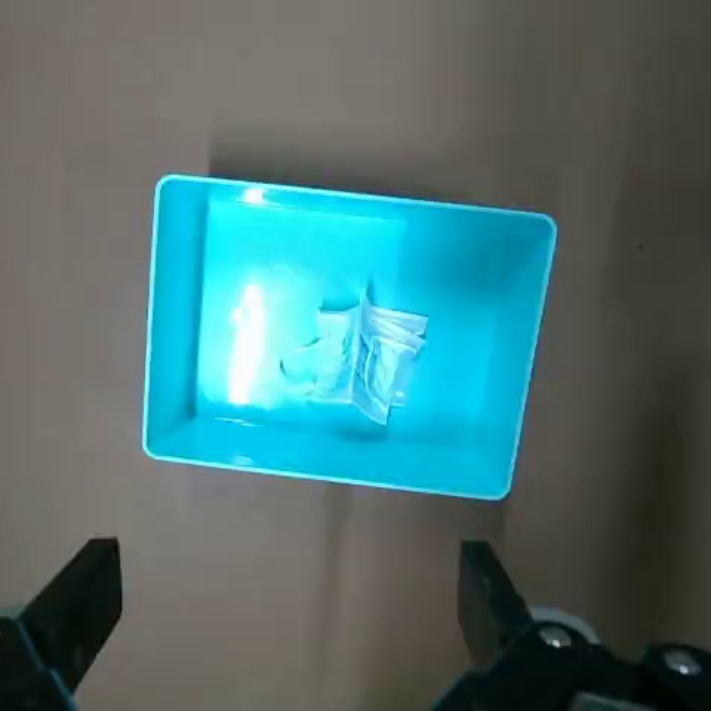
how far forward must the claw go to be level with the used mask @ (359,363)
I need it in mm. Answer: 422 millimetres
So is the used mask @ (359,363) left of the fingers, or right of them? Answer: right
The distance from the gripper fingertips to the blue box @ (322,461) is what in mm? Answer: 377 millimetres
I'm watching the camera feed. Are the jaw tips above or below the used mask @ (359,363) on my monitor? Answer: below
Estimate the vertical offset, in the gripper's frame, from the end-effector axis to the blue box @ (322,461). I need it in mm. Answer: down 86 millimetres
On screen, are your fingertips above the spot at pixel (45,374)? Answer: no
